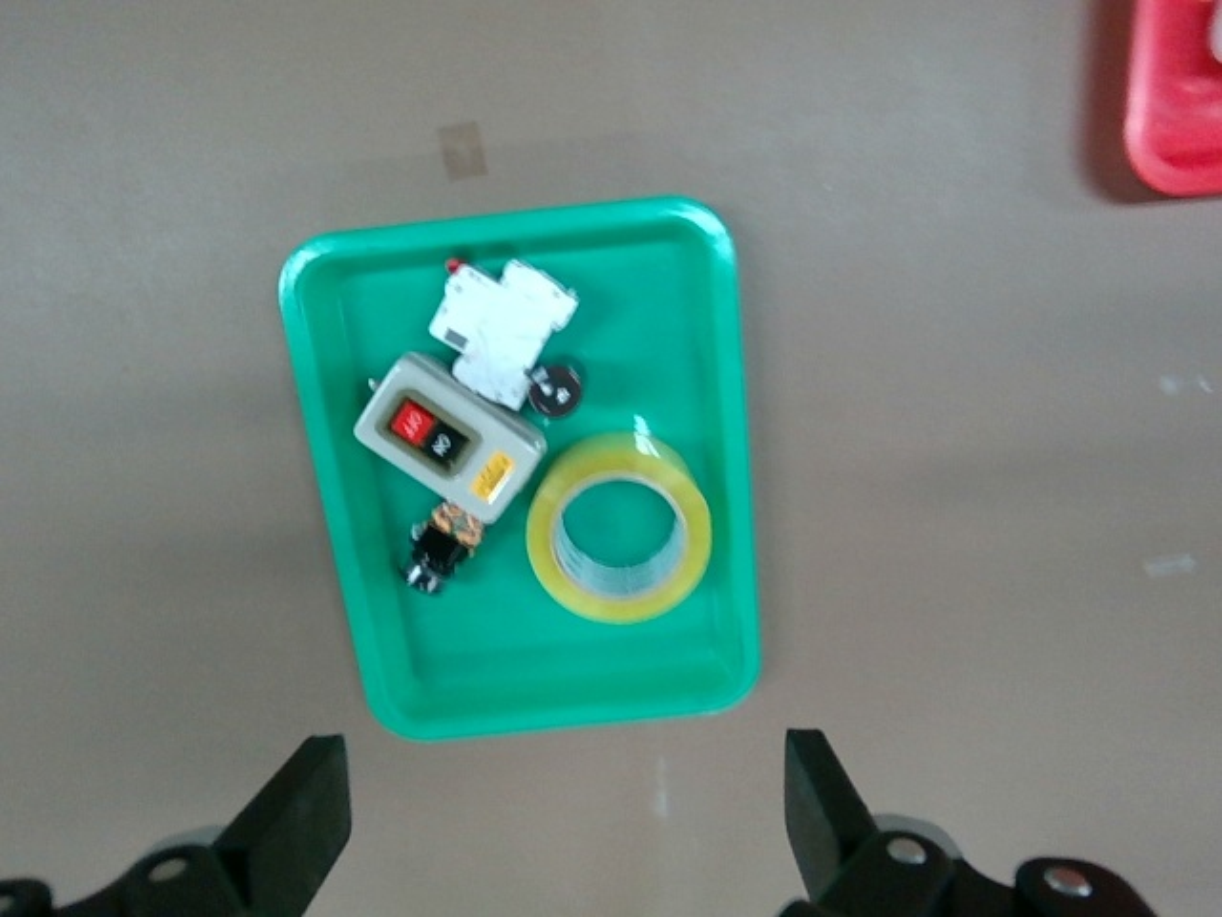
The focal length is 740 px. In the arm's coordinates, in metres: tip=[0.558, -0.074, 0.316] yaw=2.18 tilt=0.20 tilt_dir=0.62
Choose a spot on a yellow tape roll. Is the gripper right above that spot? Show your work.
Yellow tape roll: at (634, 593)
Where the gripper would land: (599, 422)
Error right in the image ~ 0.020 m
Error up in the image ~ -0.099 m
Image right, in the arm's axes = (cos(yaw), sin(yaw)) = (cos(2.18), sin(2.18)) = (-0.572, 0.820)
Image up, in the arm's axes = (-sin(yaw), cos(yaw)) = (-0.820, -0.572)
Move = error right * image right + error up * image up = 0.020 * (-0.572, 0.820) + (-0.099) * (-0.820, -0.572) = (0.070, 0.073) m
Goal = tip + move = (0.558, -0.074) + (0.070, 0.073) = (0.628, -0.001) m
Length of the move = sqrt(0.070**2 + 0.073**2) = 0.101 m
Lined up (within 0.02 m)? 0.101 >= 0.02, so no
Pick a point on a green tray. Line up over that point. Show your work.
Green tray: at (485, 658)
Where the gripper would land: (599, 422)
Error right in the image ~ -0.084 m
Error up in the image ~ -0.167 m
Image right, in the arm's axes = (cos(yaw), sin(yaw)) = (cos(2.18), sin(2.18)) = (-0.572, 0.820)
Image up, in the arm's axes = (-sin(yaw), cos(yaw)) = (-0.820, -0.572)
Move = error right * image right + error up * image up = -0.084 * (-0.572, 0.820) + (-0.167) * (-0.820, -0.572) = (0.185, 0.027) m
Goal = tip + move = (0.558, -0.074) + (0.185, 0.027) = (0.743, -0.047) m
Length of the move = sqrt(0.185**2 + 0.027**2) = 0.187 m
Lined up before the move (within 0.02 m)? 0.187 >= 0.02, so no
